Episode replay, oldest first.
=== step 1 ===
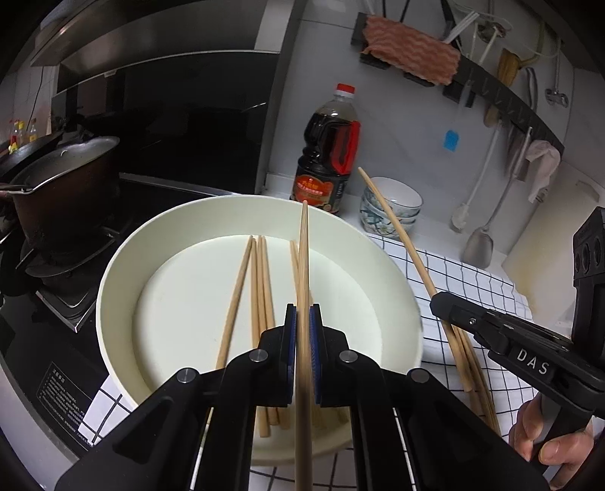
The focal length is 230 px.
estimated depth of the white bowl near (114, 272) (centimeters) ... 15.2
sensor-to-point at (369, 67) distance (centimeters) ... 33.1
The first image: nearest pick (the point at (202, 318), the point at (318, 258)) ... point at (202, 318)
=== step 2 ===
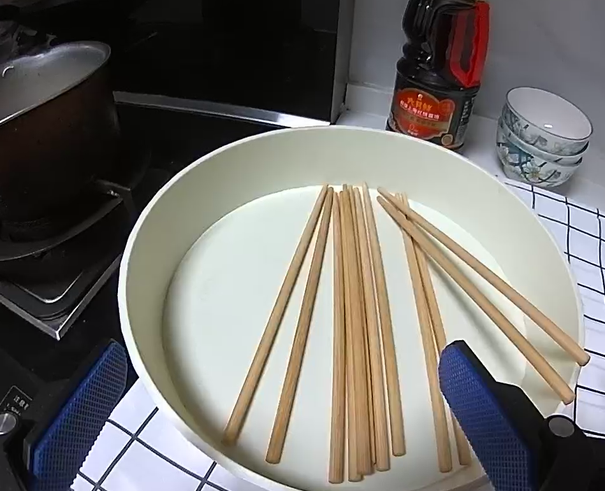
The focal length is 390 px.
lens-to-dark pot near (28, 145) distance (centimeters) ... 22.2
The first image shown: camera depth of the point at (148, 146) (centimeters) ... 40.1
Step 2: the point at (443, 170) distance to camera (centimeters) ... 31.4
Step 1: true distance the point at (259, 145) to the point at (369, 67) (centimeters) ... 27.2
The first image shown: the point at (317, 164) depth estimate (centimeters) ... 37.4
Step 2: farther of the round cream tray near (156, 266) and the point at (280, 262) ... point at (280, 262)
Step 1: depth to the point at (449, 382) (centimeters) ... 21.4
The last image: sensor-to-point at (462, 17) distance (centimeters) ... 32.2
